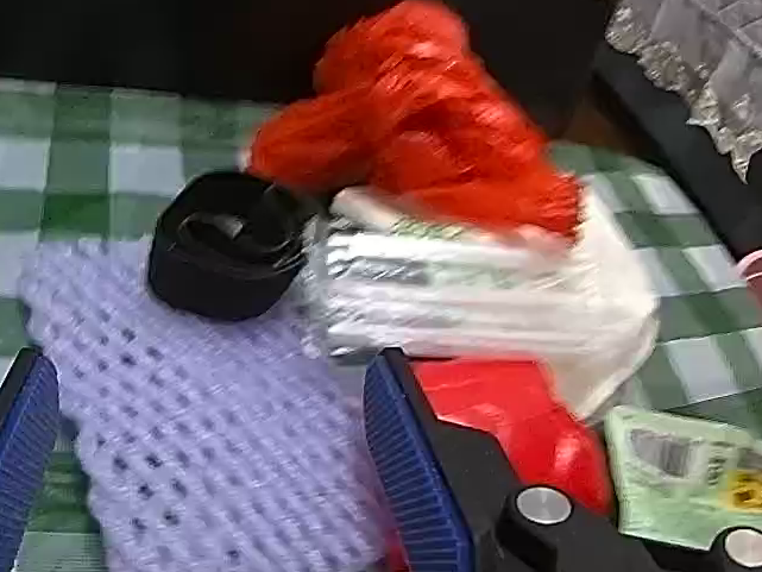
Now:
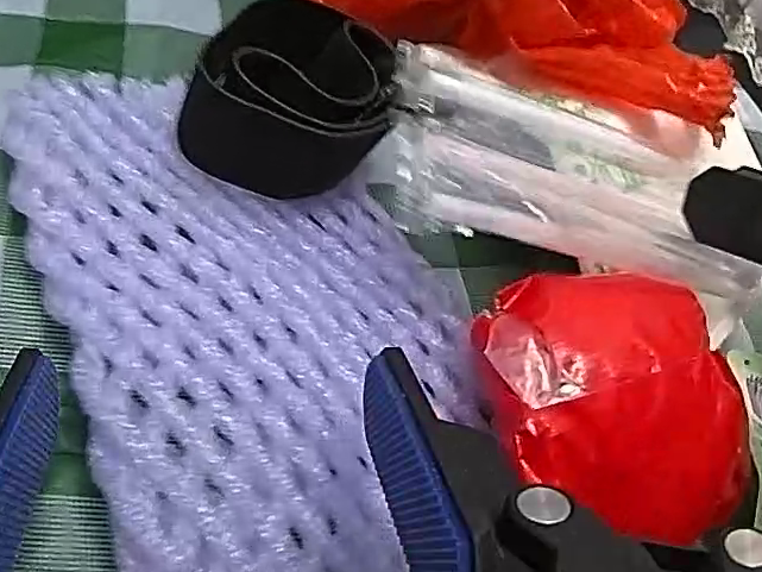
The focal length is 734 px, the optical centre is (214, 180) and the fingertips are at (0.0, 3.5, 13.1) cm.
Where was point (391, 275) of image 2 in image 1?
[310, 373]
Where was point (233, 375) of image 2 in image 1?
[186, 445]
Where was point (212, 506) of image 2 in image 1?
[169, 526]
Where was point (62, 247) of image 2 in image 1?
[67, 366]
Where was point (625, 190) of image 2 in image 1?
[496, 293]
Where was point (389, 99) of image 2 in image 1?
[302, 243]
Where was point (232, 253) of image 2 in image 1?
[187, 364]
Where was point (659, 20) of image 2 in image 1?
[517, 155]
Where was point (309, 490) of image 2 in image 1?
[240, 520]
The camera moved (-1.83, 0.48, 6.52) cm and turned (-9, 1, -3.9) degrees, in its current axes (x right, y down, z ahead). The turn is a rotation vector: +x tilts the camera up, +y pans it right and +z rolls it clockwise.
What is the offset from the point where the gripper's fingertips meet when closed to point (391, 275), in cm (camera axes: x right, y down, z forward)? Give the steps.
Same point in image 1: (310, 373)
Lens distortion: small
With the camera's turn undone = (310, 373) rotated by (9, -1, 3.9) degrees = (285, 259)
Disparity in x = 285 - 391 = -106 px
Pixels from centre = 285 - 214 = 71 px
Depth = (focal length * move right - pixels from centre * move ahead) / disparity = (734 * (-1.83) - 71 * 6.52) / (-106) = (-1343.22 - 462.92) / (-106) = -1806.14 / (-106) = 17.0 cm
Right of the camera = (x - centre x) * depth / focal length = (391 - 214) * 17.0 / 734 = 4.1 cm
Down from the camera = (y - centre y) * depth / focal length = (275 - 180) * 17.0 / 734 = 2.2 cm
Offset = (right, down, depth) - fingertips = (4.1, 2.2, 17.0) - (0.0, 3.5, 13.1) = (4.1, -1.3, 3.9) cm
Would the fingertips close on that exact spot? no
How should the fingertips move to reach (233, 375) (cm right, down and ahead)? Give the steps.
Same point in image 1: (186, 445)
Lens distortion: small
With the camera's turn undone = (186, 445) rotated by (9, -1, 3.9) degrees = (161, 318)
Disparity in x = 161 - 233 = -72 px
Pixels from centre = 161 - 214 = -53 px
Depth = (focal length * move right - pixels from centre * move ahead) / disparity = (734 * (-1.83) - (-53) * 6.52) / (-72) = (-1343.22 - (-345.56)) / (-72) = -997.66 / (-72) = 13.9 cm
Right of the camera = (x - centre x) * depth / focal length = (233 - 214) * 13.9 / 734 = 0.4 cm
Down from the camera = (y - centre y) * depth / focal length = (375 - 180) * 13.9 / 734 = 3.7 cm
Offset = (right, down, depth) - fingertips = (0.4, 3.7, 13.9) - (0.0, 3.5, 13.1) = (0.4, 0.2, 0.8) cm
Would the fingertips close on that exact spot? maybe
